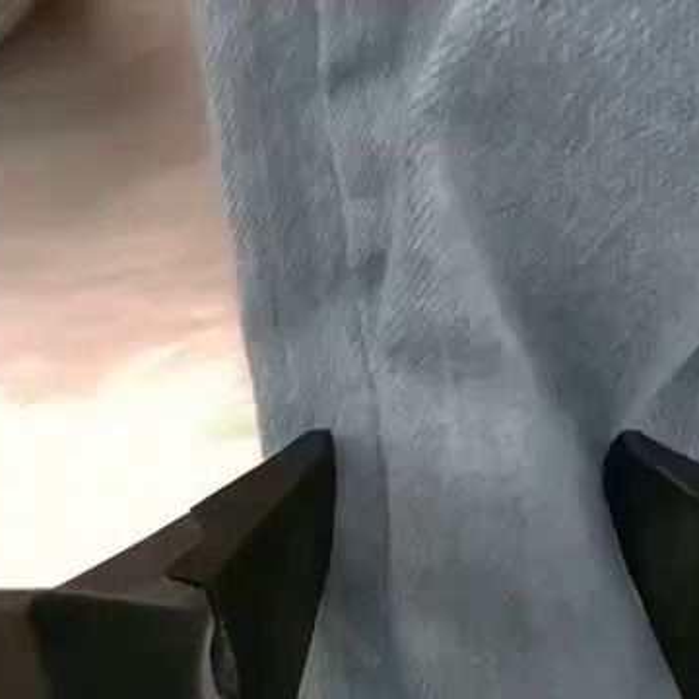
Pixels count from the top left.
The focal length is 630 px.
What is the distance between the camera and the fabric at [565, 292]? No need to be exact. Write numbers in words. Ten centimetres.
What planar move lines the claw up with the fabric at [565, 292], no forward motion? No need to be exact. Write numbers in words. Right: one centimetre, up: three centimetres.
